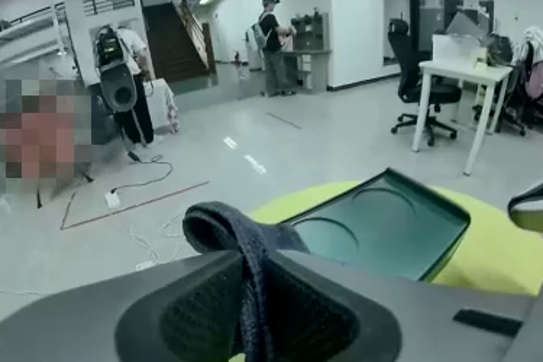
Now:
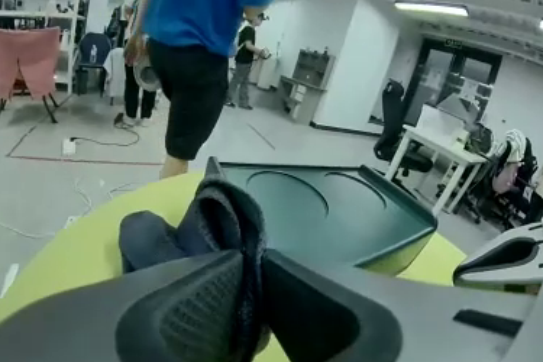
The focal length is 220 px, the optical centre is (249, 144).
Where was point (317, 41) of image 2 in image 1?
[304, 4]
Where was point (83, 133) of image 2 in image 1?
[120, 182]
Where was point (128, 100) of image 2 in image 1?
[148, 134]
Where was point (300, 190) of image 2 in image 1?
[331, 232]
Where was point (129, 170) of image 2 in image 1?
[174, 200]
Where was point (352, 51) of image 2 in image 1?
[342, 2]
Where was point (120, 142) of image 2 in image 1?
[157, 177]
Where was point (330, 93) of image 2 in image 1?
[336, 51]
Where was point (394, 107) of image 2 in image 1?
[404, 47]
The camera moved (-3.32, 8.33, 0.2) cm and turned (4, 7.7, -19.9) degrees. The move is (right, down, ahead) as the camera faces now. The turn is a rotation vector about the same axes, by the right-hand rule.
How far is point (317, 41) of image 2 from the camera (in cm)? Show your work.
Match in image 1: (304, 4)
Lens distortion: too large to triangulate
Estimated depth: about 380.7 cm
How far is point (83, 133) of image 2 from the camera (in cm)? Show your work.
Match in image 1: (120, 182)
Lens distortion: too large to triangulate
Estimated depth: about 166.1 cm
